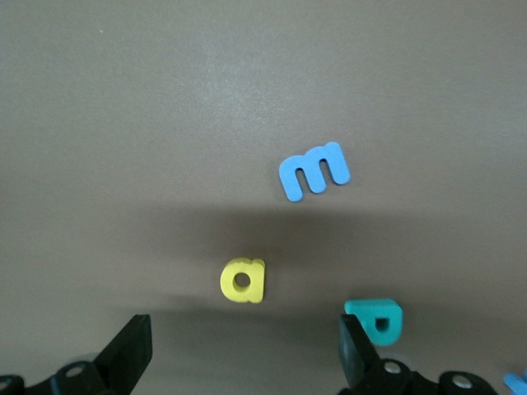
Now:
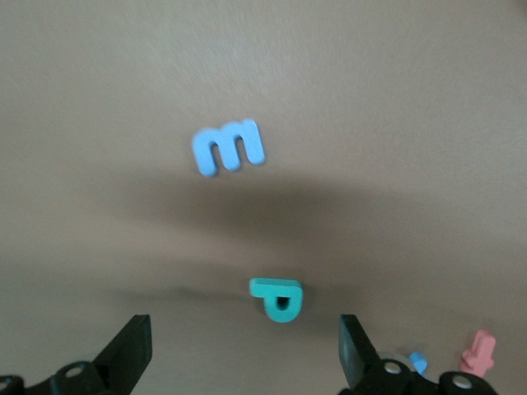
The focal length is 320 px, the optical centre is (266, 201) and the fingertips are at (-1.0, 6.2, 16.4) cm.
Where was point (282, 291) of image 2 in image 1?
[380, 312]
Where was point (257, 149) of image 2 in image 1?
[342, 170]
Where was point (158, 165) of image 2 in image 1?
[244, 196]
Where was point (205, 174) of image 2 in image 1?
[292, 199]
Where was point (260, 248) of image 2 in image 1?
[352, 270]
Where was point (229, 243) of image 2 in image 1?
[319, 267]
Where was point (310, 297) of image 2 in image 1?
[410, 317]
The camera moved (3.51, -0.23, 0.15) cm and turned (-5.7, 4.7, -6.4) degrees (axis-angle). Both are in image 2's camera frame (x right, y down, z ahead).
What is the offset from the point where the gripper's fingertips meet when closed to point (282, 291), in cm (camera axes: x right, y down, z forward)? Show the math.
Match in image 1: (380, 312)
Lens distortion: small
With the camera's turn undone = (380, 312) rotated by (5.7, -4.7, 6.4) degrees = (338, 285)
Parallax in x = 338 - 282 = 56 px
Pixels from centre = 338 - 266 = 72 px
Depth = (focal length * move right - pixels from centre * move ahead) / parallax = (320 * 3.51 - 72 * 0.15) / 56 = (1123.2 - 10.8) / 56 = 1112.4 / 56 = 19.9 cm
Right of the camera = (x - centre x) * depth / focal length = (282 - 266) * 19.9 / 320 = 1.0 cm
Down from the camera = (y - centre y) * depth / focal length = (291 - 201) * 19.9 / 320 = 5.6 cm
From the fingertips = (right, down, depth) - fingertips = (1.0, 5.6, 19.9) - (-1.0, 6.2, 16.4) = (2.0, -0.6, 3.5) cm
Is that point where the fingertips would close? no
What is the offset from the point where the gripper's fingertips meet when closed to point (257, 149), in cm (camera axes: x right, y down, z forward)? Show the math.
Match in image 1: (342, 170)
Lens distortion: small
With the camera's turn undone = (342, 170) rotated by (5.7, -4.7, 6.4) degrees = (320, 146)
Parallax in x = 320 - 257 = 63 px
Pixels from centre = 320 - 266 = 54 px
Depth = (focal length * move right - pixels from centre * move ahead) / parallax = (320 * 3.51 - 54 * 0.15) / 63 = (1123.2 - 8.1) / 63 = 1115.1 / 63 = 17.7 cm
Right of the camera = (x - centre x) * depth / focal length = (257 - 266) * 17.7 / 320 = -0.5 cm
Down from the camera = (y - centre y) * depth / focal length = (149 - 201) * 17.7 / 320 = -2.9 cm
From the fingertips = (right, down, depth) - fingertips = (-0.5, -2.9, 17.7) - (-1.0, 6.2, 16.4) = (0.5, -9.1, 1.3) cm
Is that point where the fingertips would close? no
